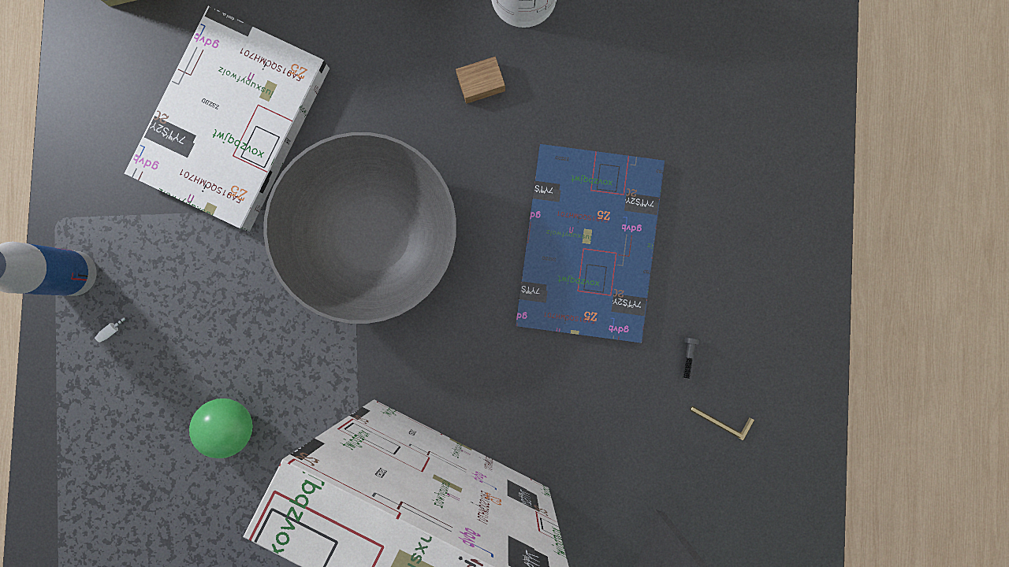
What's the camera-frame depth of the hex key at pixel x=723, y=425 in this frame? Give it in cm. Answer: The hex key at pixel x=723, y=425 sits 73.1 cm from the camera.
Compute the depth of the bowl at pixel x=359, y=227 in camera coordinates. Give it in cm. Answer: From the viewpoint of this photo, the bowl at pixel x=359, y=227 is 74.0 cm away.
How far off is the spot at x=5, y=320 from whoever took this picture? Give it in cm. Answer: The image puts the spot at x=5, y=320 at a depth of 134.1 cm.
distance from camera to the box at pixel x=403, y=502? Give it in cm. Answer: Measured from the camera, the box at pixel x=403, y=502 is 46.5 cm away.
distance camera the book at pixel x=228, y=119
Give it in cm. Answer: Looking through the camera, the book at pixel x=228, y=119 is about 72.3 cm away.
